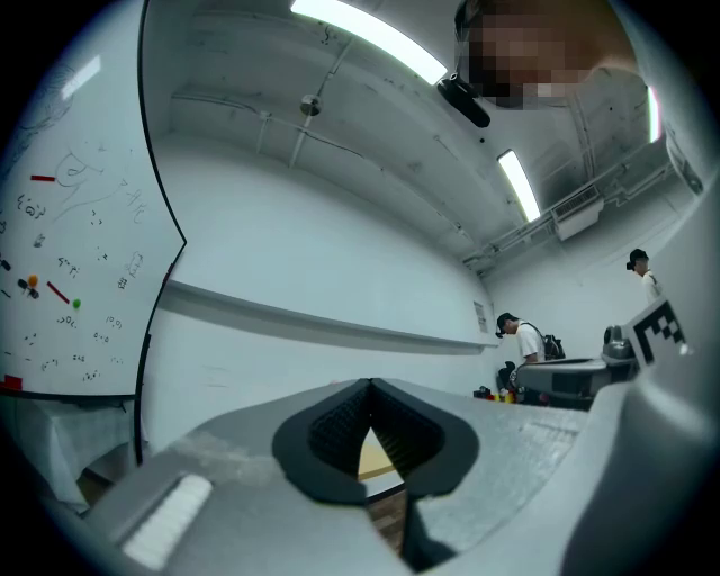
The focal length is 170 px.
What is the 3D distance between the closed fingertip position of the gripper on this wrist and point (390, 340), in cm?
149.9

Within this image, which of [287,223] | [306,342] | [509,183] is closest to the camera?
[306,342]

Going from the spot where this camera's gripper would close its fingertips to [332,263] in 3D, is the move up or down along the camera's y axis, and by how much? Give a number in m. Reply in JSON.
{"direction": "up", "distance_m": 0.266}

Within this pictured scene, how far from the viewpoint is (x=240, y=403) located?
743 mm

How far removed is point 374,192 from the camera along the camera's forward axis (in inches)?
75.40

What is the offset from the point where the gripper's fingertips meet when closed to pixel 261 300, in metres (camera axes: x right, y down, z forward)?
(-0.617, 0.008, 0.806)

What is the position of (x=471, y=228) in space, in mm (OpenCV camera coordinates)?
(1809, -1041, 2482)

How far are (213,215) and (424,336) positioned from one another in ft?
6.731

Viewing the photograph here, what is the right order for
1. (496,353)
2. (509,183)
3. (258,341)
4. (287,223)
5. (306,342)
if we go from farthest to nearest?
(496,353) → (509,183) → (287,223) → (306,342) → (258,341)

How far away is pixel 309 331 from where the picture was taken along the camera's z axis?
1.167 m

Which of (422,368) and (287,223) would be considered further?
(422,368)

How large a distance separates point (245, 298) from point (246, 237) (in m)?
0.447

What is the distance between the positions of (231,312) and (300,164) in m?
1.678

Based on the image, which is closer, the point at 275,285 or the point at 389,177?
the point at 275,285

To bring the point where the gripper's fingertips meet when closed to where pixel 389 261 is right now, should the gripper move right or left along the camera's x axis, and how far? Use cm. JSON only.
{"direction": "right", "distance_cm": 25.5}

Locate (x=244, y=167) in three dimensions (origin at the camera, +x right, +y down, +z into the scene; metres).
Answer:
(-1.128, -1.170, 1.191)

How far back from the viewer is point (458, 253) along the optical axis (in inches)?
110.33

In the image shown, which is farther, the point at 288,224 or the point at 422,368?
the point at 422,368

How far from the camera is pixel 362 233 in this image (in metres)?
1.670

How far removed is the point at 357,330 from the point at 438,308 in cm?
104.2

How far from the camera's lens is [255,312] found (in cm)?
100.9

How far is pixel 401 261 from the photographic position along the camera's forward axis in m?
1.833

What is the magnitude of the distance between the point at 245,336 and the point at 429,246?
2.439 metres

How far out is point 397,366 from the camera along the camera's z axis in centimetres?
145.4

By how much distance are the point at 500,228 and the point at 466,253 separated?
0.755m

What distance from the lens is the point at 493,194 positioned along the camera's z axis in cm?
188.3

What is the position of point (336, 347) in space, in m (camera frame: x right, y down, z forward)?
(-0.205, 0.425, 1.228)
